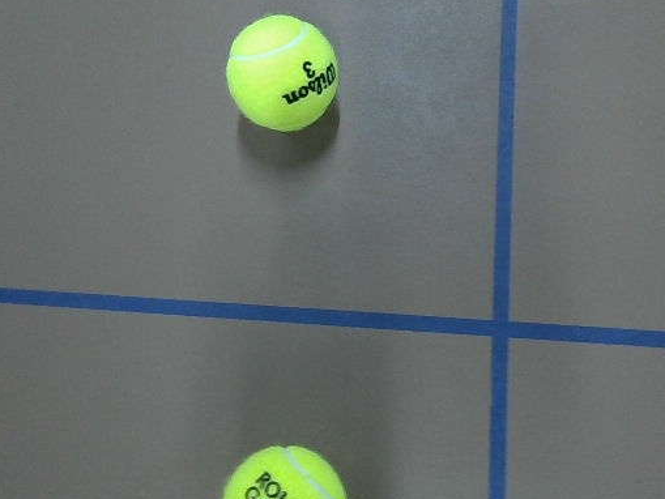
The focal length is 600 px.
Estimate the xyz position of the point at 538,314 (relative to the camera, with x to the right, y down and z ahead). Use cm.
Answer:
(12.9, 4.1, 37.3)

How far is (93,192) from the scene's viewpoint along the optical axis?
421 millimetres

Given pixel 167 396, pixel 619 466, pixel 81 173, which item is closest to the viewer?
pixel 619 466

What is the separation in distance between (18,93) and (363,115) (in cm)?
24.8

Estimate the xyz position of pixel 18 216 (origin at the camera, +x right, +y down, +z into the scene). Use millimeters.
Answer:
(-216, -23, 424)

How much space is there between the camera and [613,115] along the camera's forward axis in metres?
0.390

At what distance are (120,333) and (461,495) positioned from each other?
0.789 feet

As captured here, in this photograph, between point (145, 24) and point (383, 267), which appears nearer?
point (383, 267)

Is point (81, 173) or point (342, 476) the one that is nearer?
point (342, 476)

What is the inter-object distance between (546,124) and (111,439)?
34.9cm

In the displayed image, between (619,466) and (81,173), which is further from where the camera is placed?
(81,173)

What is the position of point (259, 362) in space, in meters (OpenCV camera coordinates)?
(-0.047, 0.073, 0.387)

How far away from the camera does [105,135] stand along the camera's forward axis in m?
0.427

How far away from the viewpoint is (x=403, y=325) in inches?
15.02

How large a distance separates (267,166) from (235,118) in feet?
0.137

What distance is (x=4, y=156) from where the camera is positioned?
1.420 ft

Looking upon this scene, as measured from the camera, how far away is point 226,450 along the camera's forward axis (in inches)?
14.97

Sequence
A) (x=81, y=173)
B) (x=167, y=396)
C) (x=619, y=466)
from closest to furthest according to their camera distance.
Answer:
1. (x=619, y=466)
2. (x=167, y=396)
3. (x=81, y=173)

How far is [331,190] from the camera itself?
1.319ft

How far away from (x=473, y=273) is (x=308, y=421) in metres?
0.140

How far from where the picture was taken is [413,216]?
39.3cm

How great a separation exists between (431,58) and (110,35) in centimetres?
23.0

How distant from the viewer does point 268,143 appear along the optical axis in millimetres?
413
